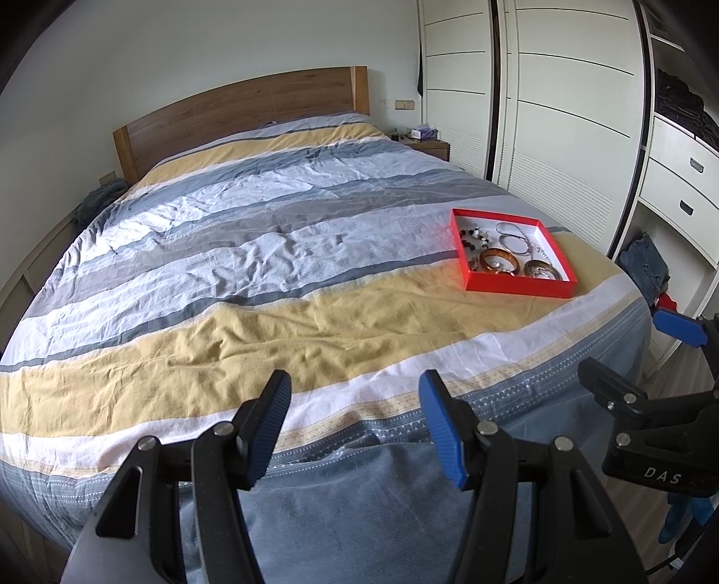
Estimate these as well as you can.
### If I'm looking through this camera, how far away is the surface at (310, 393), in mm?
284 mm

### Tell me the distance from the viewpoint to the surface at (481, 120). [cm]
130.5 cm

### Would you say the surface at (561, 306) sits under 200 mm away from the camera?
No

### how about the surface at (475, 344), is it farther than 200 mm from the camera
Yes

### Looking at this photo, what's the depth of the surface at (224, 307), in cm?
36.7 cm

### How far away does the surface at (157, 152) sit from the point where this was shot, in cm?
132.2 cm

